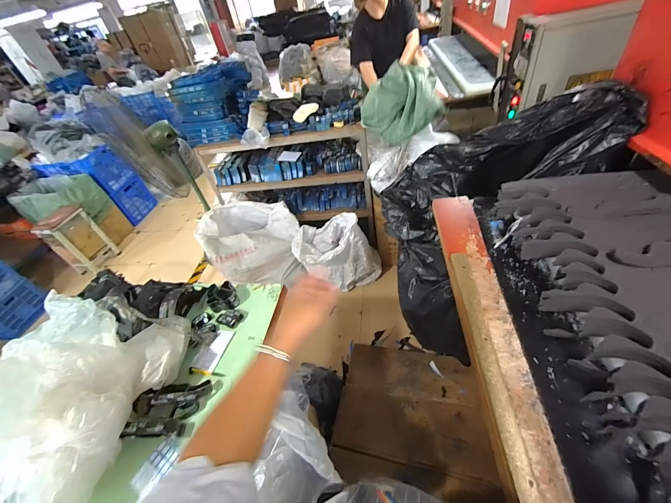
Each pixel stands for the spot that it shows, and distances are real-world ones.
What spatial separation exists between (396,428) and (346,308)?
0.793 m

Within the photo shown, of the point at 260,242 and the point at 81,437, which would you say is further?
the point at 260,242

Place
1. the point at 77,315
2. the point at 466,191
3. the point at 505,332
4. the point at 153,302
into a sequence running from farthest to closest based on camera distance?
the point at 466,191 → the point at 153,302 → the point at 77,315 → the point at 505,332

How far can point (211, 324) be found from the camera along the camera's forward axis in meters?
1.081

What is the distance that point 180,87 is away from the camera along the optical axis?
170.1cm

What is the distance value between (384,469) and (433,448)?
8.76 inches

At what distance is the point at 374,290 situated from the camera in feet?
6.670

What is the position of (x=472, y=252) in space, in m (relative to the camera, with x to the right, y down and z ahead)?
(0.382, 0.004, 0.805)

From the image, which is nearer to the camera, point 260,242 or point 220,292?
point 220,292

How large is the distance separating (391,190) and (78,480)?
1.396m

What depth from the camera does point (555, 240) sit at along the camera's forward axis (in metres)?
0.690

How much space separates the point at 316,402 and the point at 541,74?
5.842ft

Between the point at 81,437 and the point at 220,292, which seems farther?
the point at 220,292

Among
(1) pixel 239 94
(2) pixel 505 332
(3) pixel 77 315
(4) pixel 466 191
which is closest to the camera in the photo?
(2) pixel 505 332

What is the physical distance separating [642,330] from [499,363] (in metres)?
0.239

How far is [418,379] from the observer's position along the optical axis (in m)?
1.428

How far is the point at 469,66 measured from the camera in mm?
1920

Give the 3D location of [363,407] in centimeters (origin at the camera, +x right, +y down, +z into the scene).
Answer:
(13.3, 73.0, 135.8)

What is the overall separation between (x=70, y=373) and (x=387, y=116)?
65.51 inches

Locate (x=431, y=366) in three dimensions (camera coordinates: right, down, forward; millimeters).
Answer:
(487, 583, 1466)

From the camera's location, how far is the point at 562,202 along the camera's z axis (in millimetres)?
762

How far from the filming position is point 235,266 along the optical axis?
1.897 m

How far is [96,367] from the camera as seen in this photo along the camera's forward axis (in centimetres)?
77.1
